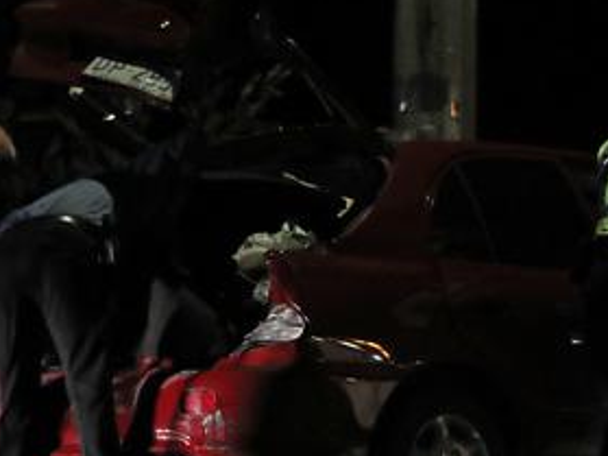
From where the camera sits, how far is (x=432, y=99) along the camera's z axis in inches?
858

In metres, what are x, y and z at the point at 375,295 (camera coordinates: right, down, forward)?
(0.26, 0.24, 17.89)

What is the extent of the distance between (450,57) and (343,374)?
4503 millimetres

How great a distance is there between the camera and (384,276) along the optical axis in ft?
59.2

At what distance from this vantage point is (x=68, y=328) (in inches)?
672

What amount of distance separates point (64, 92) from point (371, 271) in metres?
1.96

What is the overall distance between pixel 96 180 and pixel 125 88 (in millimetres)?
632

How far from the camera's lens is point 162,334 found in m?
17.8

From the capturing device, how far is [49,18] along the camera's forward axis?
18745 mm

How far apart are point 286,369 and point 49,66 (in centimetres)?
209

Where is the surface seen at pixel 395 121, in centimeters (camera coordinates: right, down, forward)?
(40, -47, 2196)

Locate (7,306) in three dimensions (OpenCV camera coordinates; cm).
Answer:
(-103, 27, 1744)

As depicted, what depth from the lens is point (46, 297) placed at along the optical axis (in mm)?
17199

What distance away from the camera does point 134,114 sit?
18551mm

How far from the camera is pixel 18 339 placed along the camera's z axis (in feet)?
57.5

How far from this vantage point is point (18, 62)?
18983mm

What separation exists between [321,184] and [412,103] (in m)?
3.09

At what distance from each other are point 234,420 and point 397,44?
5.26 meters
